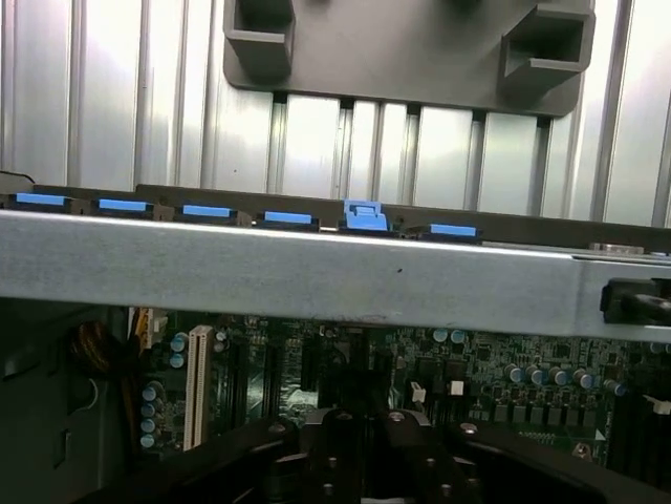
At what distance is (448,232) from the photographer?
103 millimetres

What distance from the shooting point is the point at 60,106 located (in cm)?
24.2

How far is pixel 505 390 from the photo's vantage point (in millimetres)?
239

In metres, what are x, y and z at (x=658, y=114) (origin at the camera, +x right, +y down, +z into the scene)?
(0.199, -0.087, 0.250)

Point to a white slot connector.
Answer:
(196,383)

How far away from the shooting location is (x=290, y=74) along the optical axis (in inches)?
9.44

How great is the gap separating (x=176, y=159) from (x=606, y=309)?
232 millimetres

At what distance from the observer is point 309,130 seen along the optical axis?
0.812 feet

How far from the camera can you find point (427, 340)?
0.236 m

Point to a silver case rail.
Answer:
(315,273)

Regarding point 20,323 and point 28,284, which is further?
point 20,323

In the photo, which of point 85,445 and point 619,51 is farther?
point 619,51

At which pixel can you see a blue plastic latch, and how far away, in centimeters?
(364, 216), 11.4 centimeters

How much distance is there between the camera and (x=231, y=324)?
23.4 cm

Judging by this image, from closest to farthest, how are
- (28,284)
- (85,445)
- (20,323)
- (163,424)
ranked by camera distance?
1. (28,284)
2. (20,323)
3. (85,445)
4. (163,424)

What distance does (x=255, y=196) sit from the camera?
0.752ft

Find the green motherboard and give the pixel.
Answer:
(472, 368)

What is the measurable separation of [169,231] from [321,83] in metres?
0.190

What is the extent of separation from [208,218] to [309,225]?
0.078ft

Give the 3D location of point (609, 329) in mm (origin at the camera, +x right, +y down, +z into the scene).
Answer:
(57, 15, 84)

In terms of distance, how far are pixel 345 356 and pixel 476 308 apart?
0.515 ft
